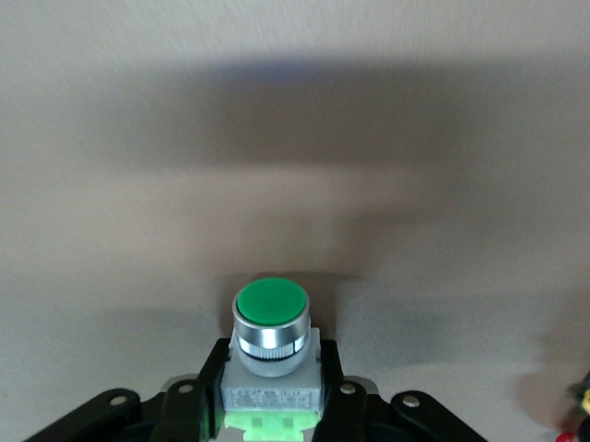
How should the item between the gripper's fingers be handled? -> Grip it firmly by its grey body, without pressing down on its cap.
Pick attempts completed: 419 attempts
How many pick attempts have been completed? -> 419 attempts
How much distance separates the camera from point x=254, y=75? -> The camera is 10.8 cm from point x=254, y=75.
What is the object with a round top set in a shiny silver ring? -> A push button
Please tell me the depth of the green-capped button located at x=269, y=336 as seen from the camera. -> Estimated at 11.7 cm.
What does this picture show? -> A push button with a green cap and a silver metal ring sits between black gripper fingers above a plain greyish surface, with part of a dark, red and yellow object at the right edge.
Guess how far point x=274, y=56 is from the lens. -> Roughly 10.6 cm.
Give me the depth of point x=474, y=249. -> 13.6 cm.
